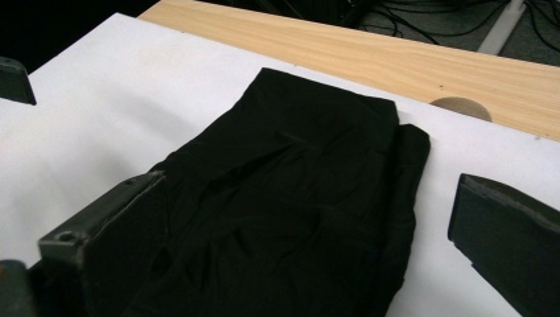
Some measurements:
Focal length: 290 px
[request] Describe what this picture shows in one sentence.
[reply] A folded black cloth lies on a white surface with a light wooden strip behind it, and dark gripper jaws stand open on either side.
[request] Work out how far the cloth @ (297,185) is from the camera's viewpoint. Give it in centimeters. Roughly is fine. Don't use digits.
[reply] Nineteen centimetres
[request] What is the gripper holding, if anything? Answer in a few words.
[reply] Nothing clearly held; jaws open
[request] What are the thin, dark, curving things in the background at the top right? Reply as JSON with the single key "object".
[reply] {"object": "cables"}
